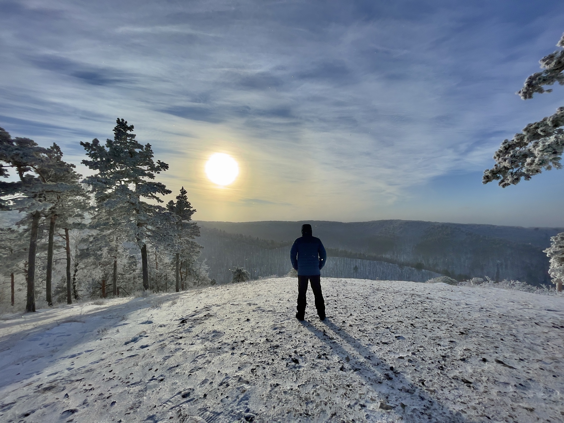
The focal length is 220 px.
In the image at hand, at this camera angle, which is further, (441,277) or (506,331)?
(441,277)

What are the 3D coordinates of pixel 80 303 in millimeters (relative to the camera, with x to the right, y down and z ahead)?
(-14766, 6703, 16203)

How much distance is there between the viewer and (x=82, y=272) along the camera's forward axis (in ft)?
92.6

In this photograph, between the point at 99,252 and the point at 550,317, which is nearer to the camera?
the point at 550,317

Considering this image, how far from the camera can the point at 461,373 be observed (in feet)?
12.0

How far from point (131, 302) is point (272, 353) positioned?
1069cm

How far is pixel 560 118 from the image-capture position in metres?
6.09

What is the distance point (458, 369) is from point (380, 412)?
194 cm

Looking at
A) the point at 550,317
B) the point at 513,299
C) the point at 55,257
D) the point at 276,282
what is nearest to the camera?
the point at 550,317

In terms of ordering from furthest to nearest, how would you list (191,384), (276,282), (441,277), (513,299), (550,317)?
(441,277), (276,282), (513,299), (550,317), (191,384)

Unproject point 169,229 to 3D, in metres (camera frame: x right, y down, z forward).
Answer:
(-9.51, 1.52, 18.67)

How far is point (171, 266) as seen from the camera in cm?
3619

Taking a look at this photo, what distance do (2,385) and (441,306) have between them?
10.5 metres

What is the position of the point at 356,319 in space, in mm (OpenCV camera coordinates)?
(2111, 3036, 6250)

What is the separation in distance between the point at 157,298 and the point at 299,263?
10230 millimetres

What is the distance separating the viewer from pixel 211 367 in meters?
4.09

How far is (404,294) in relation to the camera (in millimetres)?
8883

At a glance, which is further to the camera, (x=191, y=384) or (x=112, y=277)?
(x=112, y=277)

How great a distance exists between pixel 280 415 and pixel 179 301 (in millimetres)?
7986

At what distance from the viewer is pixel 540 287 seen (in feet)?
53.2

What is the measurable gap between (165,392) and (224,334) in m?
2.09

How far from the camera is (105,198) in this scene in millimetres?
17500

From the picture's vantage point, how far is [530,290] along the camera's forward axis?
1436 cm
